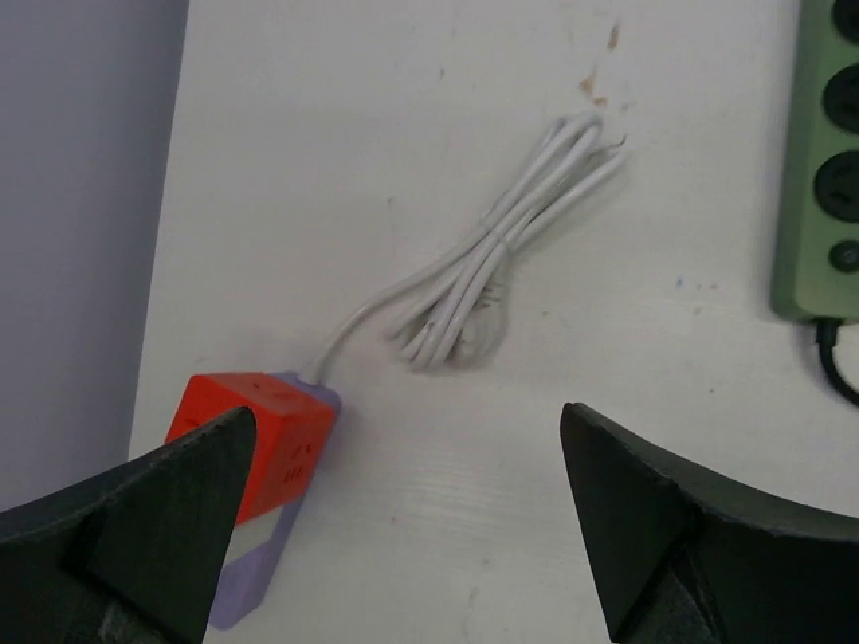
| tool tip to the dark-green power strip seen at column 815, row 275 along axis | 10.7 cm |
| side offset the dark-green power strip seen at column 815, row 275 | right by 19.5 cm |
